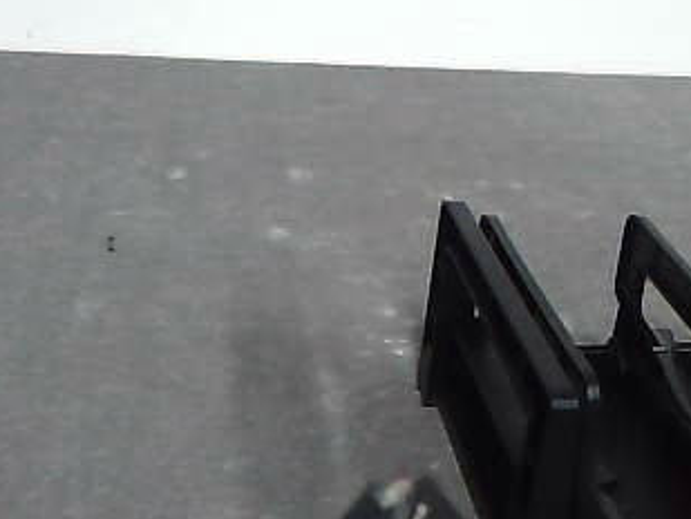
Question: Please compare the surface at (81,484) and the surface at (332,197) and say which is nearer to the camera.
Answer: surface at (81,484)

Question: distance from camera to the surface at (575,135) in cm? Just the number.
Answer: 64.0

Question: Tell me how far into the scene the surface at (146,247) sits, measured from the camera. Give it in cm. Just the number.
Answer: 46.9

Question: Find the real distance, not the image one, between the surface at (575,135) and the surface at (146,247). Give it in cm. Just the number.
Answer: 30.1

Question: Can you tell how far the surface at (137,260) is from the camera in cm? Just the number.
Answer: 45.8

Question: How far is the surface at (103,79) away from the surface at (332,197) in cm? Just the number.
Answer: 21.7

Question: Tell me which of the surface at (103,79) and the surface at (235,296) sits nearer to the lens.
Answer: surface at (235,296)

Question: The surface at (235,296) to the surface at (137,260), how far in cm? Just the number.
Answer: 5.3

